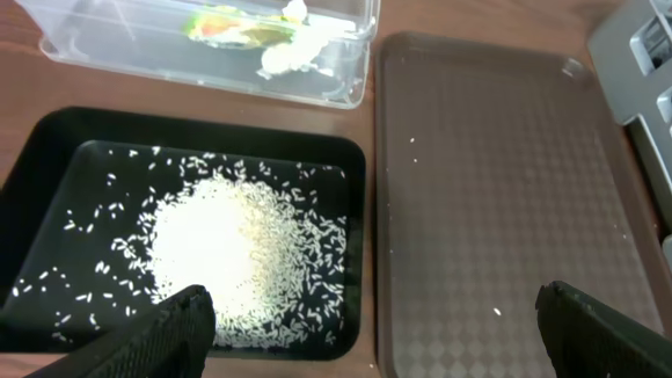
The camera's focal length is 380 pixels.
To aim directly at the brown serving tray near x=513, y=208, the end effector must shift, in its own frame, down.
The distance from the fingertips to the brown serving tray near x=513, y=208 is 33.2cm.
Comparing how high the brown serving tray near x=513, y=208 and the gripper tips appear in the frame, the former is higher.
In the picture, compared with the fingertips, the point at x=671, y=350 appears lower.
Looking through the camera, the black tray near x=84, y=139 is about 33.4cm away.
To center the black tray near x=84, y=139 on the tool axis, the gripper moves 26.0cm left and 5.0cm down.
